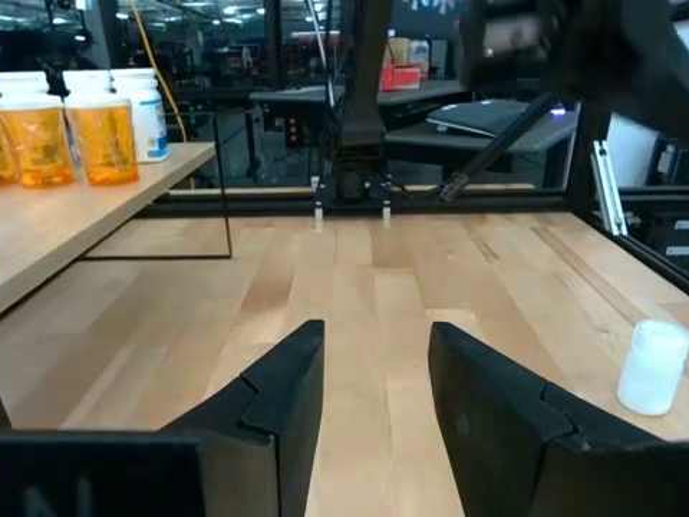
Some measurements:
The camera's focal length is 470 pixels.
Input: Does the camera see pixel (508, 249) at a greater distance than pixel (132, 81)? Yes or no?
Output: yes
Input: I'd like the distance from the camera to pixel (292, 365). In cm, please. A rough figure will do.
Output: Roughly 8 centimetres from the viewpoint.
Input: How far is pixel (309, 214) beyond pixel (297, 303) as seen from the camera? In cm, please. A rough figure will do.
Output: Roughly 26 centimetres farther from the camera.
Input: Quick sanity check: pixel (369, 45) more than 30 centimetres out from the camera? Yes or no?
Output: yes
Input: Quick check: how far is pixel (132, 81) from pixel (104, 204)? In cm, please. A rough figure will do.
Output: I'd say 17 centimetres.
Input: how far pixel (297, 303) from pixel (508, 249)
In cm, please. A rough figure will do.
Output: 29 centimetres or so.
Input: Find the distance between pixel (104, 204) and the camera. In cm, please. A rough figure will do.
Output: Looks like 31 centimetres.
